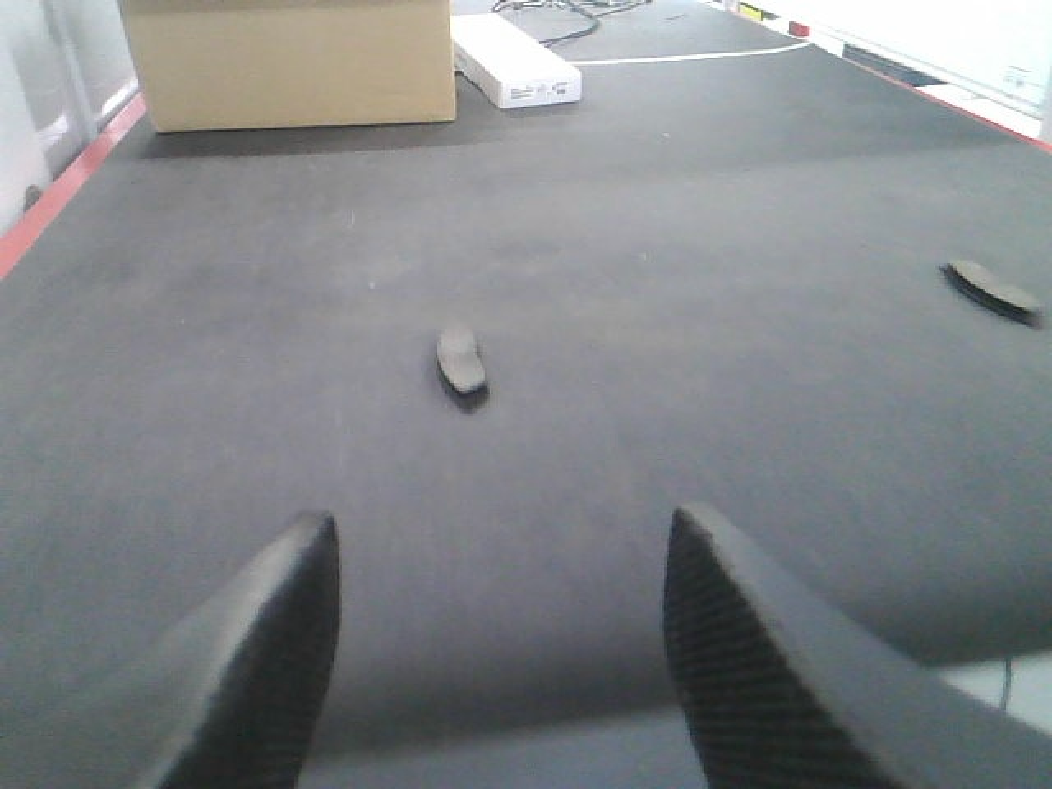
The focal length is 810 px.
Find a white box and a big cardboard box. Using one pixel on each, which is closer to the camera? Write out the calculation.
White box: pixel (513, 69), depth: about 133.0 cm
Big cardboard box: pixel (221, 64), depth: about 116.9 cm
Compare the depths: 116.9 < 133.0
Closer: big cardboard box
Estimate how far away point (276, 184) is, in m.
1.023
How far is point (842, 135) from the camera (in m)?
1.140
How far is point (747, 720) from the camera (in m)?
0.094
